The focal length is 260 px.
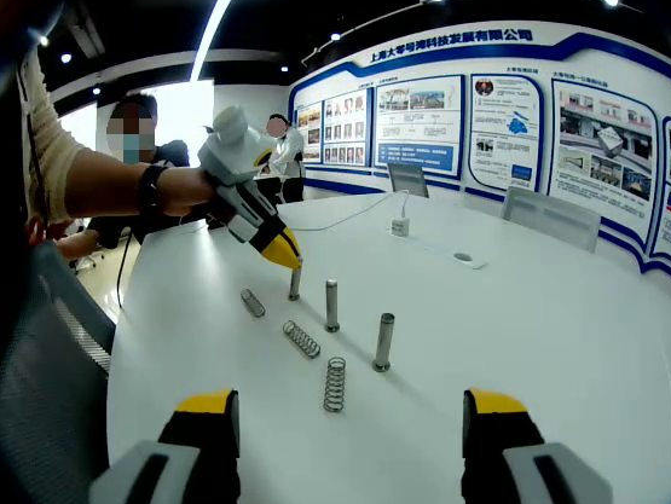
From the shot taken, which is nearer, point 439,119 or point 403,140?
point 439,119

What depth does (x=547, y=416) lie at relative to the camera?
0.129 meters

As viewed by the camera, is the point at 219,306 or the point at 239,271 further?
the point at 239,271

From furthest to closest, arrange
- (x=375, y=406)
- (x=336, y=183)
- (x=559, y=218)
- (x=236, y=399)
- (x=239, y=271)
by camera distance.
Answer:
(x=336, y=183), (x=559, y=218), (x=239, y=271), (x=375, y=406), (x=236, y=399)

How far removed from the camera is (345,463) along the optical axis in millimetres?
126

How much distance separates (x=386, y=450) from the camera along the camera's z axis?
13.4cm

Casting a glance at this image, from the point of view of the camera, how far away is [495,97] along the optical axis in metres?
1.539

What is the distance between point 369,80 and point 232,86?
2.638 m

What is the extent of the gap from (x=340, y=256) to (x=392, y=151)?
2.587 m

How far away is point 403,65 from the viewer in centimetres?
219.8

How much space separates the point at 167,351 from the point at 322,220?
54.4 centimetres

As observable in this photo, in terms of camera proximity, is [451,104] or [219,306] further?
[451,104]

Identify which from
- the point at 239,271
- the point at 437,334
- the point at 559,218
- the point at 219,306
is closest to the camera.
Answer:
the point at 437,334

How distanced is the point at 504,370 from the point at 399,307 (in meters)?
0.151

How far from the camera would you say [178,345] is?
23.0 centimetres

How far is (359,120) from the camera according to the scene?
2970mm

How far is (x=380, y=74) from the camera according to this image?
8.179ft

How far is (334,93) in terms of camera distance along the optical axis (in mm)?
3242

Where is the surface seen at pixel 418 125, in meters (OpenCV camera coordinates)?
(0.826, -1.323, 2.300)

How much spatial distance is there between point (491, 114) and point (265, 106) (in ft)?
13.046

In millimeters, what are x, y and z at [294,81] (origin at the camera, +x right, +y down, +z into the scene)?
(-834, -3293, 4093)

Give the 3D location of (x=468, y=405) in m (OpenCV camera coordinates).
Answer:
(0.058, 0.066, 0.086)

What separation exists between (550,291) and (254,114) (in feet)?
16.371
